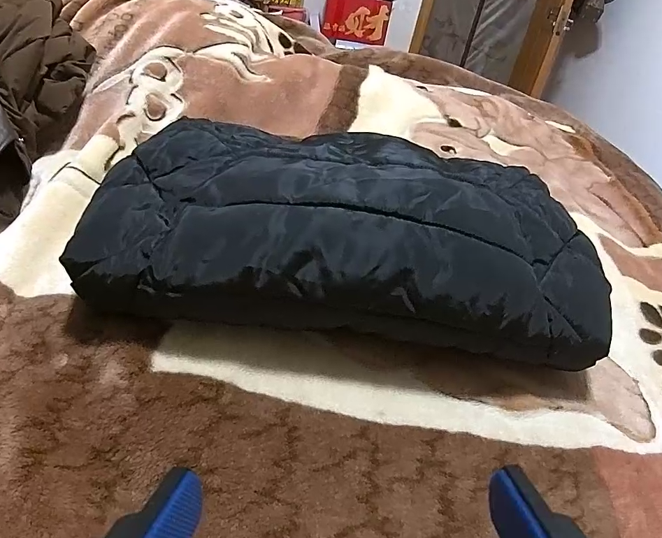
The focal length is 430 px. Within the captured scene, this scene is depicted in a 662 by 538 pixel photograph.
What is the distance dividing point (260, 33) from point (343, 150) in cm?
49.8

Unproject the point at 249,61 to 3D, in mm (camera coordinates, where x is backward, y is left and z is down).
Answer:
(-694, 143, -374)

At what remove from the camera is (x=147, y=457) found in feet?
0.792

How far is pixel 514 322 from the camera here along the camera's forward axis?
323 mm

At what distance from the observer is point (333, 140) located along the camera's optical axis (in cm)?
45.7

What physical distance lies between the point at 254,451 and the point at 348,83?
0.700 metres

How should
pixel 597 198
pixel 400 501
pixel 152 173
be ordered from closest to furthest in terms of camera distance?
pixel 400 501, pixel 152 173, pixel 597 198

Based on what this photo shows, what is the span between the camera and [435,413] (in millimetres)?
324

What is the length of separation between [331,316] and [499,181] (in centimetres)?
25.0

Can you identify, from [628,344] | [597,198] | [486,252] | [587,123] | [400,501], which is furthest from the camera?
[587,123]

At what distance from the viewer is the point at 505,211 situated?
373mm

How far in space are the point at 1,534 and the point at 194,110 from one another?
0.602m

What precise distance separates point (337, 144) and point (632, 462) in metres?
0.436

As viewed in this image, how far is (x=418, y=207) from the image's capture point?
34.5 cm

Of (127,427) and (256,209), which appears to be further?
(256,209)

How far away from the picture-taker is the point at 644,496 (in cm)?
27.0

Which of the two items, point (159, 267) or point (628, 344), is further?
point (628, 344)

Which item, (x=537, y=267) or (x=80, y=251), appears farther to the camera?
(x=537, y=267)

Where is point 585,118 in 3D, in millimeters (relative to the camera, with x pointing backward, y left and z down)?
(-2131, -1470, -971)

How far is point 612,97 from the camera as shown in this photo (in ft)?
6.121

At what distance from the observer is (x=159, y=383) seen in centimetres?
29.6

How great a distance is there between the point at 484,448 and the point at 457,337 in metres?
0.092

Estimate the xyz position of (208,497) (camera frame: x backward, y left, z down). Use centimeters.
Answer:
(-23.0, 7.7, 13.7)
